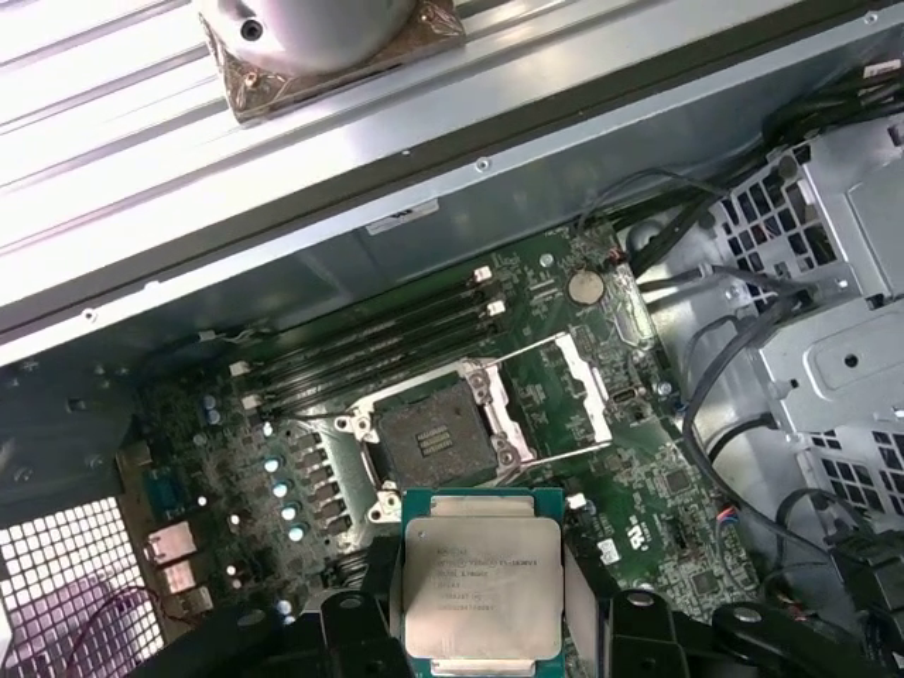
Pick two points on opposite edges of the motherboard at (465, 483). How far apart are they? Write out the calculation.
Real size ~ 29.4 cm
Endpoints: (169, 590), (682, 405)
Size in pixels = sqrt((682 - 169)**2 + (590 - 405)**2) = 545 px
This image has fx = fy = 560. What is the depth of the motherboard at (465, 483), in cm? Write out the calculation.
Distance from the camera = focal length * real size / size in pixels = 560 * 29.4 / 545 = 30.2 cm
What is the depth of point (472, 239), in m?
0.298
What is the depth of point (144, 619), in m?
0.276
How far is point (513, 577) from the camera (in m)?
0.151
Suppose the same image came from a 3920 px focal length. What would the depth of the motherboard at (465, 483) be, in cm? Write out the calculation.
Distance from the camera = focal length * real size / size in pixels = 3920 * 29.4 / 545 = 211.5 cm
